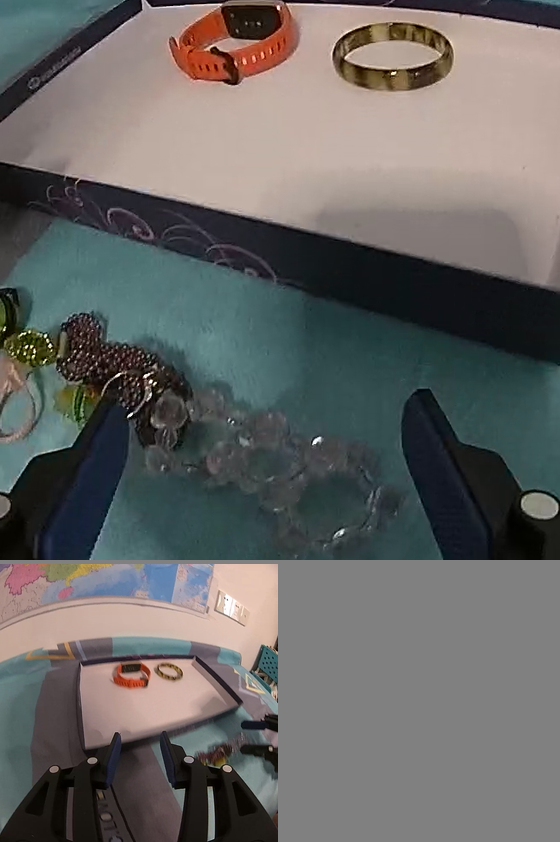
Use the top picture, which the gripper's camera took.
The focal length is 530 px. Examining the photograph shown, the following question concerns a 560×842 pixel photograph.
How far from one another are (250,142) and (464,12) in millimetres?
138

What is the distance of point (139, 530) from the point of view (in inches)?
5.12

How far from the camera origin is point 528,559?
0.213ft

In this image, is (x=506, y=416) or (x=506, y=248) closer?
(x=506, y=416)

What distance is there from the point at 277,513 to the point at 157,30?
1.054 ft

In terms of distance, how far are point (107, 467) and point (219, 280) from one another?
93mm

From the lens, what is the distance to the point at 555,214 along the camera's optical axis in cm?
17.1

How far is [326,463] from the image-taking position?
13.4cm

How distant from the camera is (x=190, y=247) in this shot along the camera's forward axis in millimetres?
183

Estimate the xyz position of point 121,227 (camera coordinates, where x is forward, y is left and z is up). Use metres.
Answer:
(0.196, 0.061, 0.020)

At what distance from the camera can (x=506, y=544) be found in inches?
2.69

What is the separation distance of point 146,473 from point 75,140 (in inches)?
7.56

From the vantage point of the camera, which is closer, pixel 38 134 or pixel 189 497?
pixel 189 497

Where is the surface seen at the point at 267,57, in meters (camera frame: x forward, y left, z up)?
(0.259, 0.006, 0.117)

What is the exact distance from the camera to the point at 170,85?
277mm

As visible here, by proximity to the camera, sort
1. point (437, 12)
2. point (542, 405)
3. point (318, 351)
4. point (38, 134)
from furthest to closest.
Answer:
point (38, 134) → point (437, 12) → point (318, 351) → point (542, 405)

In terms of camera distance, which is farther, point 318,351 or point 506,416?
point 318,351

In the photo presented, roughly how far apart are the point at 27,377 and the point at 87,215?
70 millimetres

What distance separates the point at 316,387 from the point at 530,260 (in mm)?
83

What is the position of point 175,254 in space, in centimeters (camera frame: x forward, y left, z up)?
(19.4, 3.9, 1.0)

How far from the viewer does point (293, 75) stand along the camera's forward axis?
257 mm

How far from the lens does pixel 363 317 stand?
16.1 cm

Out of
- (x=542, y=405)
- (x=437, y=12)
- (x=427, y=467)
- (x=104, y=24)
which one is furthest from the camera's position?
(x=104, y=24)
